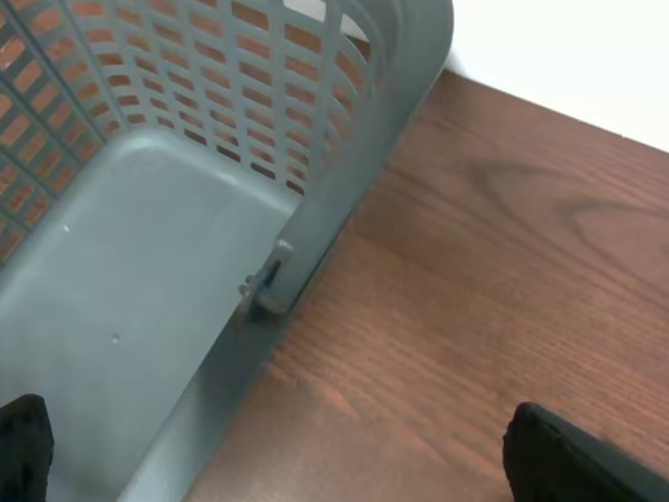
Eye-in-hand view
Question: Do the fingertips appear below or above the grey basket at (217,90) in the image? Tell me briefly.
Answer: The fingertips appear below the grey basket at (217,90) in the image.

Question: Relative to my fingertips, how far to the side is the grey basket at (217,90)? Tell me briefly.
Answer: Around 4.9 centimeters to the left.

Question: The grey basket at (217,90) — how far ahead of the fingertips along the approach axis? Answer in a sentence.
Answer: That'd be 30.4 centimeters.

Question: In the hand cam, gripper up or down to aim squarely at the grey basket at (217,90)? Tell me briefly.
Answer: Up in the wrist-cam view.

